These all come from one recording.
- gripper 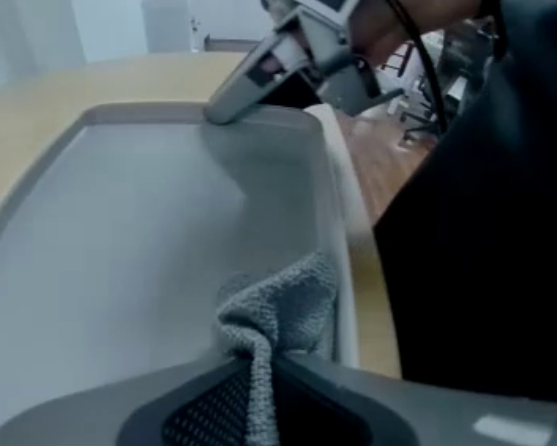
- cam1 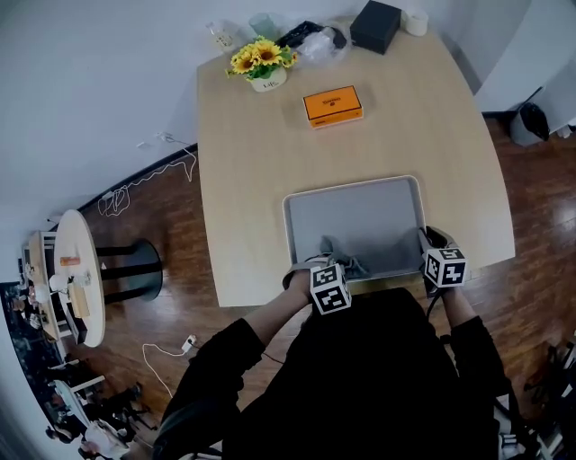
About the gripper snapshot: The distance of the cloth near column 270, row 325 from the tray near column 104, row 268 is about 11.0 centimetres.
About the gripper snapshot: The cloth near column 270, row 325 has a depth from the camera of 10.2 centimetres.
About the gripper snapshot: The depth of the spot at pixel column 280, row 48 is 16.8 centimetres.
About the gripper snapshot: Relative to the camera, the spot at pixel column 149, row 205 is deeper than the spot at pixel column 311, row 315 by 4.9 centimetres.
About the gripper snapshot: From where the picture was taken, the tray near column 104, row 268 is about 12.5 centimetres away.
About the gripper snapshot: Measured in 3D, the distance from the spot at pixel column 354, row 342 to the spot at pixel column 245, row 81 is 21.0 centimetres.
